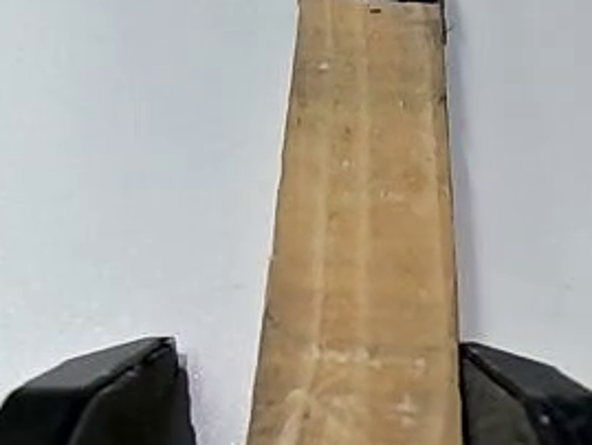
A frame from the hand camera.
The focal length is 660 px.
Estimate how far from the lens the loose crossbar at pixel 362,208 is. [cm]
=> Approx. 10.3 cm
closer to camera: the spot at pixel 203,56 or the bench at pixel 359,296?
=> The bench at pixel 359,296
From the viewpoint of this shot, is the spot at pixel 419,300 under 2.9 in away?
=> No
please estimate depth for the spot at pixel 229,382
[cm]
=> Approx. 10.5 cm
